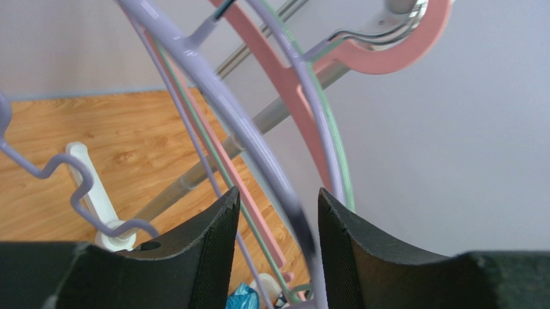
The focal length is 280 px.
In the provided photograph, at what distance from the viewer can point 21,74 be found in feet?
1.493

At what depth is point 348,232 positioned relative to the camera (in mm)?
86

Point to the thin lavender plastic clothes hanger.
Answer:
(254, 138)

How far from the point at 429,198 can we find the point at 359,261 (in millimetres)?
778

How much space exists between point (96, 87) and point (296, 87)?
0.563 m

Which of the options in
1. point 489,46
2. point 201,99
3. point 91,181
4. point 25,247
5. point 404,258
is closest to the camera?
point 25,247

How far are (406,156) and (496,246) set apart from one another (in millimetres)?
316

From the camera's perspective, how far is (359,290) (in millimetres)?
69

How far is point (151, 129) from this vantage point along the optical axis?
0.685 metres

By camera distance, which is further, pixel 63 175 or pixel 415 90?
pixel 415 90

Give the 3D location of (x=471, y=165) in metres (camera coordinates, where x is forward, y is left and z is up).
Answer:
(0.675, -0.482, -0.027)

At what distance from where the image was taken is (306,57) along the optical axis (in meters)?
0.190

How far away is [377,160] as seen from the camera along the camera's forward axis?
77.5cm

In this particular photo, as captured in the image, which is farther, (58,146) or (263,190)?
(263,190)

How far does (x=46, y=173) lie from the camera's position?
453 mm

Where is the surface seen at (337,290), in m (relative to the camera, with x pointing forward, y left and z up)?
(0.094, -0.021, -0.046)

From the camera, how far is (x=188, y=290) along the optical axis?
66 millimetres

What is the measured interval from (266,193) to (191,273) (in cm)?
85.5
